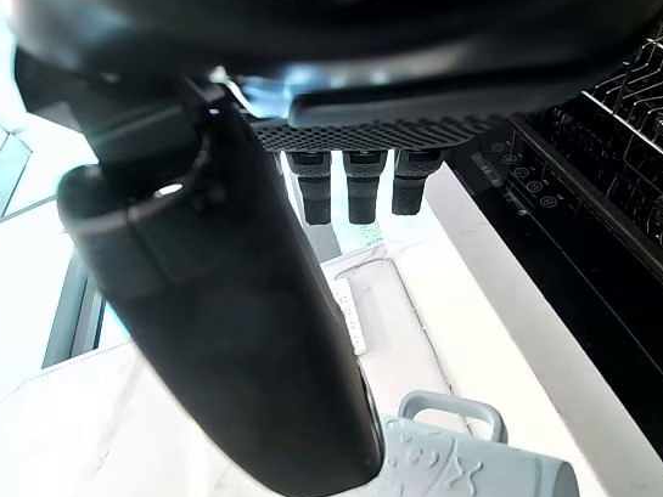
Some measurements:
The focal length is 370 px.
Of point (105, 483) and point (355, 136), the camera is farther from point (105, 483).
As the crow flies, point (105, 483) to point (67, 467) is four inches.
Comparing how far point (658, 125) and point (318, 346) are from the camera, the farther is point (658, 125).
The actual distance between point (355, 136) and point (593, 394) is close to ten inches.
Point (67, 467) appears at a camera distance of twenty-four inches.
